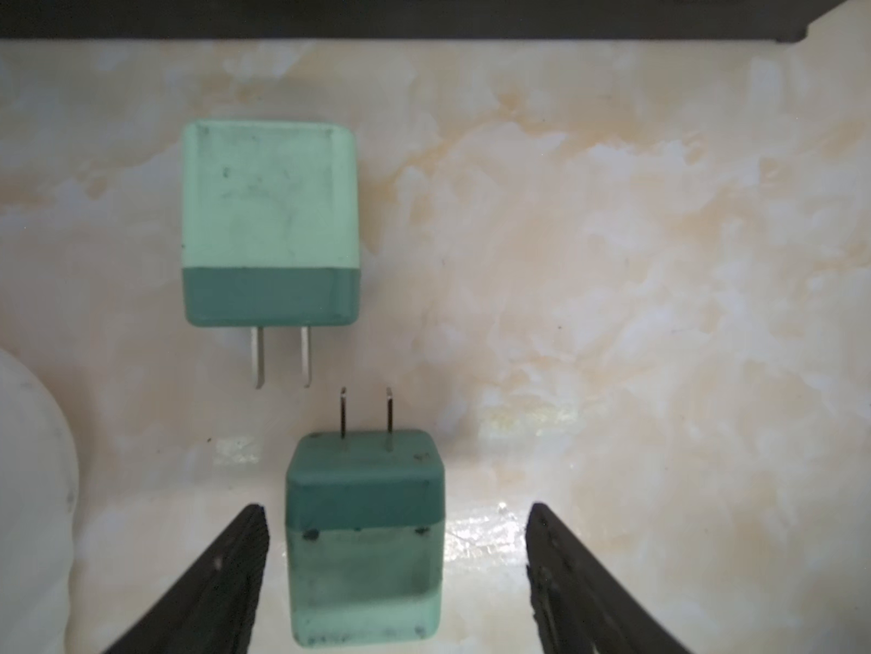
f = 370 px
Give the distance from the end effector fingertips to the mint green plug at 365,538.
0.9 centimeters
